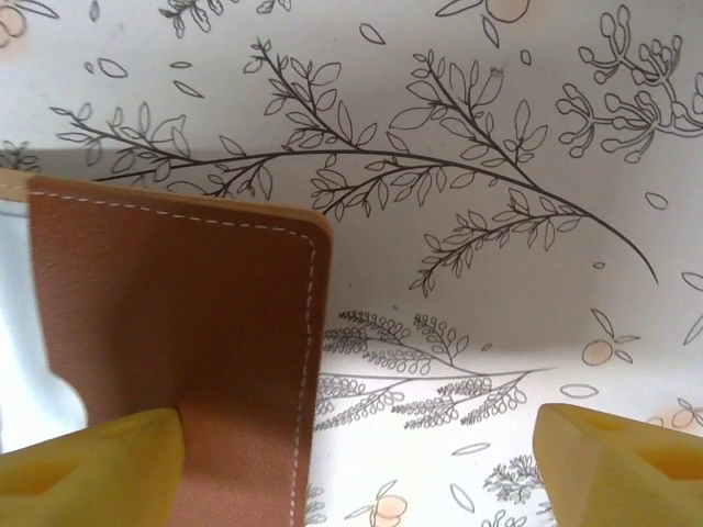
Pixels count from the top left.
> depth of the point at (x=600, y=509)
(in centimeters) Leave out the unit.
7.1
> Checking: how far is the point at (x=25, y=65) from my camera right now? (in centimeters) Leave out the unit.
7.9
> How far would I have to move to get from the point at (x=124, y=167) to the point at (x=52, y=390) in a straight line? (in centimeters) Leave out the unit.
5.5
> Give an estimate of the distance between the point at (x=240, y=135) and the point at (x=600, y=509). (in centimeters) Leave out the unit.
9.5
